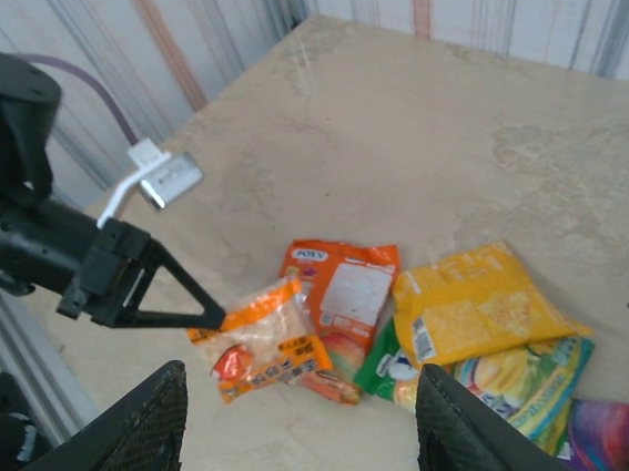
Prompt: Where along the depth axis is the point at [494, 55], counting from the camera, in centimeters? Round it. Answer in JSON.
Response: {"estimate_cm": 64}

Prompt: What distance is there between the point at [284, 24] and the point at [494, 55], in centimeters? Round it. Answer in JSON.
Response: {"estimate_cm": 42}

Prompt: What's the depth to the point at [284, 24], in centimeters? Round it. Answer in JSON.
Response: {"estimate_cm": 87}

Prompt: Figure out whether the point at [263, 82] or the point at [570, 288] is nearer the camera. Answer in JSON.
Response: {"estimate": "point at [570, 288]"}

Prompt: Tell me if the point at [408, 61] is beyond 31 cm from the camera. Answer in JSON.
Response: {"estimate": true}

Prompt: How far back from the lens is the point at [536, 237], in centimeters? Round it. Answer in JSON.
Response: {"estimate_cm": 46}

Prompt: What depth does the camera see the point at [527, 167] at, in centimeters? Round it. Answer in JSON.
Response: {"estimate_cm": 52}

Prompt: Between the point at [263, 82] and the point at [527, 167], what's the distance, in centimeters? Round it. Answer in JSON.
Response: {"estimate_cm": 45}

